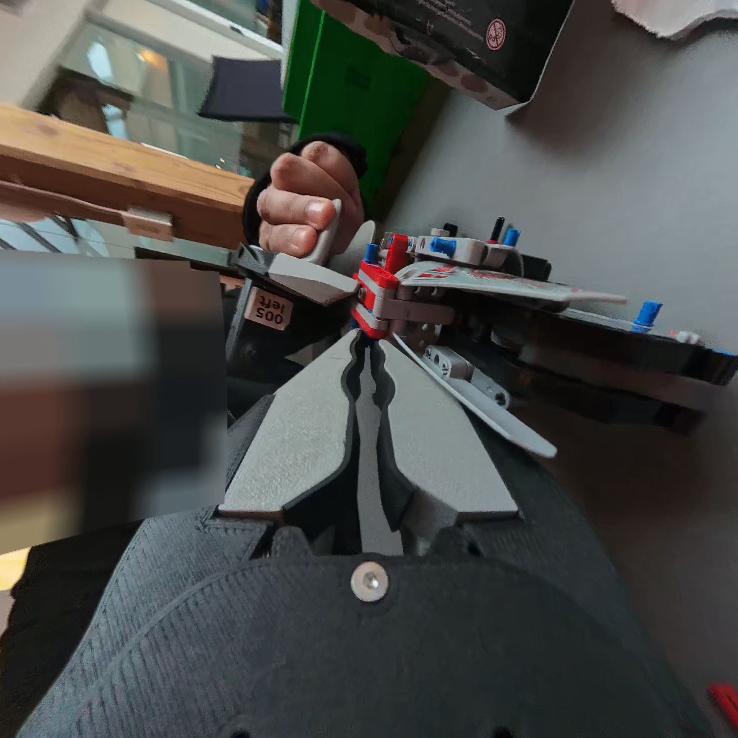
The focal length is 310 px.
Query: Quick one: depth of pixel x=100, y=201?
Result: 87.8 centimetres.
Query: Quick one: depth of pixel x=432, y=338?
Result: 13.0 centimetres.
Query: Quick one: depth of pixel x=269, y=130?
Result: 427.5 centimetres.
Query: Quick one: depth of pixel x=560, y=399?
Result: 8.5 centimetres.
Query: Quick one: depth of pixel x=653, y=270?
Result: 12.2 centimetres.
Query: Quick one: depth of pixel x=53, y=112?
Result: 272.2 centimetres.
